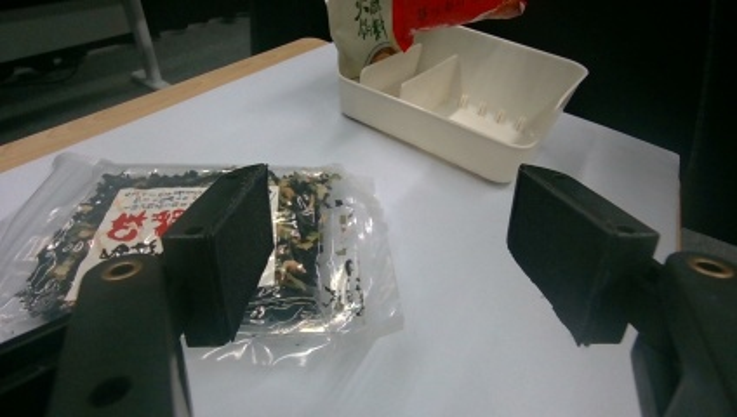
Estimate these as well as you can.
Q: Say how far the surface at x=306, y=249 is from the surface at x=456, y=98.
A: 31.1 cm
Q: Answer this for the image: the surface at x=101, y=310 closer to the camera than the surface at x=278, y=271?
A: yes
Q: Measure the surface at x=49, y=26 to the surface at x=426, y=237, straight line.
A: 174.5 cm
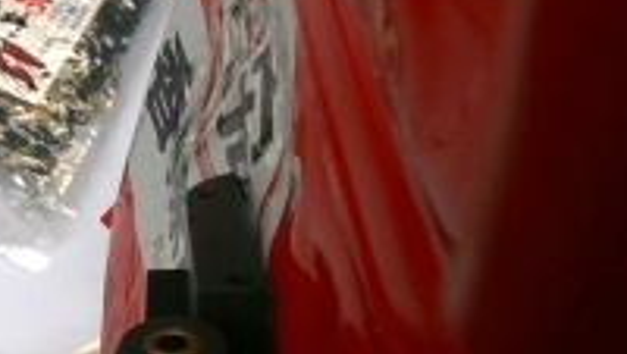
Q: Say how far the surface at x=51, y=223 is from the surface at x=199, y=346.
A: 31.0 cm
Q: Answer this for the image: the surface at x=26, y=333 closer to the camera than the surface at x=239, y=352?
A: no
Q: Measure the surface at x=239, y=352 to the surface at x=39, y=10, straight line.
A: 37.9 cm
